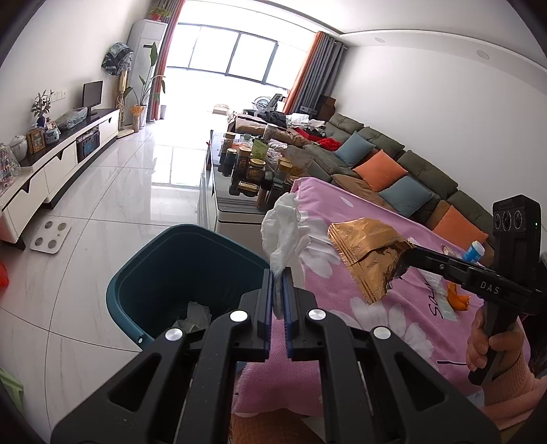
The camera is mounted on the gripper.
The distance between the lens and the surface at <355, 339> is 0.07 m.
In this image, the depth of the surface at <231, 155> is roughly 1.13 m.
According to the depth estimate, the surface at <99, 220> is 0.98 m from the camera.
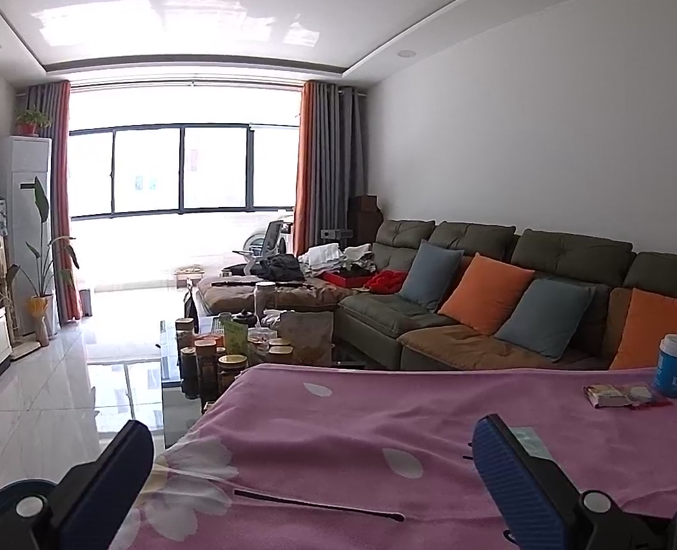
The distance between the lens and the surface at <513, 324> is 1.59 m.
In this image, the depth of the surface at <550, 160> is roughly 1.86 m.
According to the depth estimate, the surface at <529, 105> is 1.96 m from the camera.
